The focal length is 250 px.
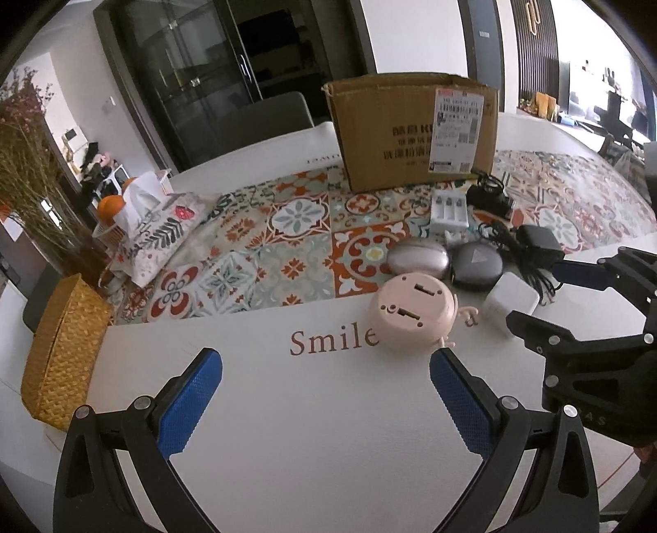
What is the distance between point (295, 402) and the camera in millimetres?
194

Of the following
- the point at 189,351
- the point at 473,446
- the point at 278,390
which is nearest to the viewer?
the point at 473,446

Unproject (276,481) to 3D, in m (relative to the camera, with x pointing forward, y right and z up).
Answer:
(0.152, -0.040, -0.164)

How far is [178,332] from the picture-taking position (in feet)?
0.886

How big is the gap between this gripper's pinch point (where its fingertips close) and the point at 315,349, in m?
0.096

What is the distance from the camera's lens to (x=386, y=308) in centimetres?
19.3

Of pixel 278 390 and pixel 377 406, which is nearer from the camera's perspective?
pixel 377 406

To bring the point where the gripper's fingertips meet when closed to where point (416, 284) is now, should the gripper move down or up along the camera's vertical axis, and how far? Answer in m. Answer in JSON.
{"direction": "up", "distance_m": 0.030}

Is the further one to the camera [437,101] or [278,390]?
[437,101]

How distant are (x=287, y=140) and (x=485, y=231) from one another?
563 millimetres

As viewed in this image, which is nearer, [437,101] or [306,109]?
[437,101]

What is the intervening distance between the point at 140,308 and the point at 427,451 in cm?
41.3

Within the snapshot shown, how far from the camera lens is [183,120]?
1.297 metres

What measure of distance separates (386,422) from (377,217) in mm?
239

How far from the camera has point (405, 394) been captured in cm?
17.8

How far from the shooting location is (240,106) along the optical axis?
1.292 meters

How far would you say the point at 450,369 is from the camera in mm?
89

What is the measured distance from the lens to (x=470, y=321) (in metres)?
0.200

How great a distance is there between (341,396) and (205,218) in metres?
0.394

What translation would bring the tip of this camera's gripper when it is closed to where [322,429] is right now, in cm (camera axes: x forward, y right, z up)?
(4.5, -0.3, -8.5)

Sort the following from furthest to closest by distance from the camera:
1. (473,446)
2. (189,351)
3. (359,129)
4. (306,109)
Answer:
(306,109)
(359,129)
(189,351)
(473,446)

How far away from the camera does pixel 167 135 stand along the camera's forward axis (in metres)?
1.328

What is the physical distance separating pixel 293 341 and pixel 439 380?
0.156 meters

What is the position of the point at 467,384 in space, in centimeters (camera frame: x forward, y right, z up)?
(7.6, 5.1, -3.8)

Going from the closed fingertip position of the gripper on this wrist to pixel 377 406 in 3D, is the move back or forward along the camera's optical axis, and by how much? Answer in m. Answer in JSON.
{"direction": "forward", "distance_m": 0.047}

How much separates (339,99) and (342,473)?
1.207 ft

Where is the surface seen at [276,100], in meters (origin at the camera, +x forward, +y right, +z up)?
(0.628, -0.152, 0.552)
